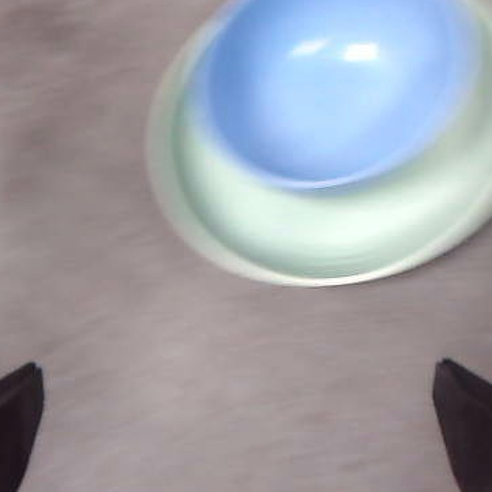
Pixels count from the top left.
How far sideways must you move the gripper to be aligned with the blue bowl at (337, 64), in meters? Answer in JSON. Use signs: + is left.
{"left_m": -0.059}
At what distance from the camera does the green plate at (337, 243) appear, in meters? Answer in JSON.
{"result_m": 0.329}
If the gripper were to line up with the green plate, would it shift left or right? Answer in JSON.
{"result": "right"}
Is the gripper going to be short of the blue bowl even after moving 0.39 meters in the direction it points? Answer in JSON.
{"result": false}
